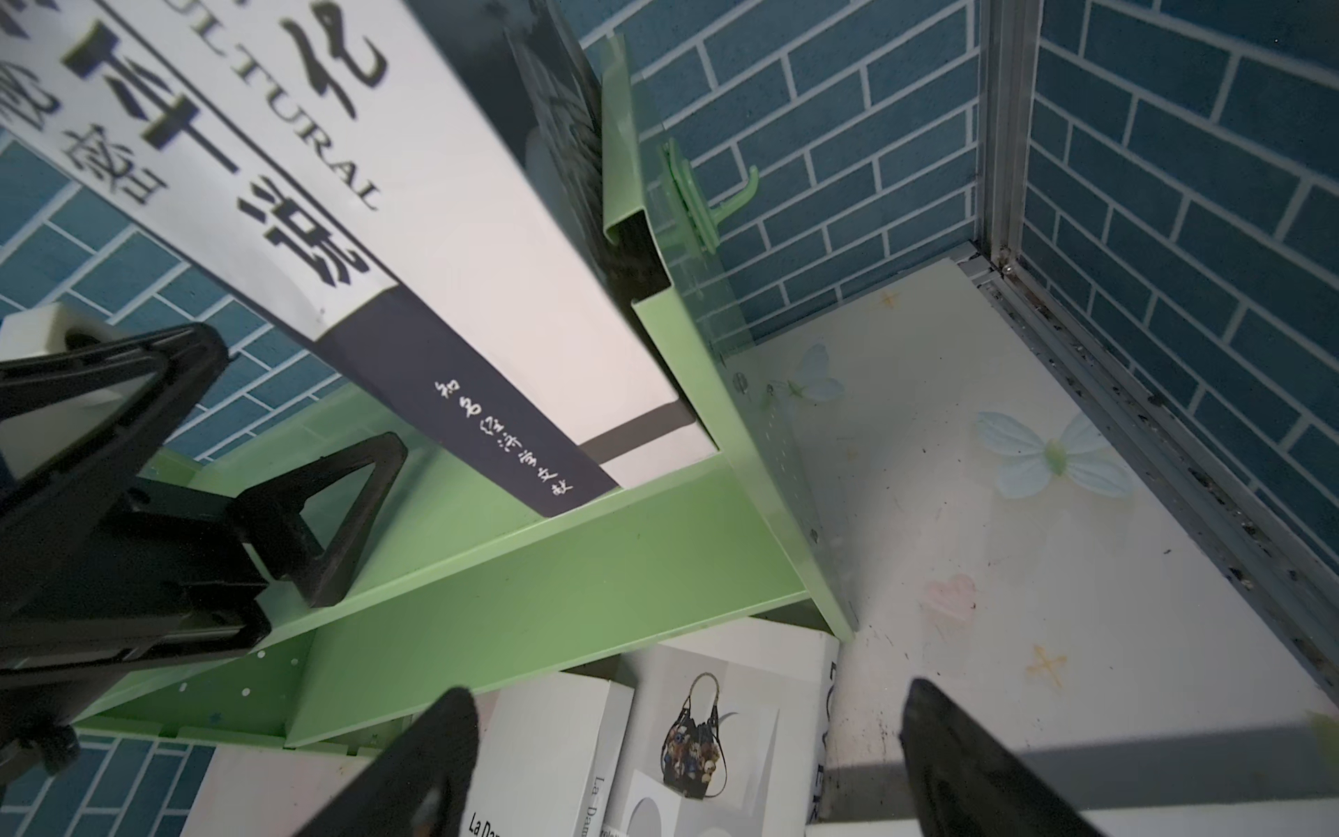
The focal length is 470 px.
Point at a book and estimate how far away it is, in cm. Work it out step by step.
Pixel: (718, 771)
Endpoints: (628, 722), (825, 743)
Size in the image = sqrt((825 - 628)**2 + (743 - 722)**2) = 198 px
Real size ~ 15.4 cm
Depth = focal length * real size / size in the image = 470 * 15.4 / 198 = 36.6 cm
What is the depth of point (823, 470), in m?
0.474
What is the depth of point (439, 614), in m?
0.422
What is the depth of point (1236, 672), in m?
0.284
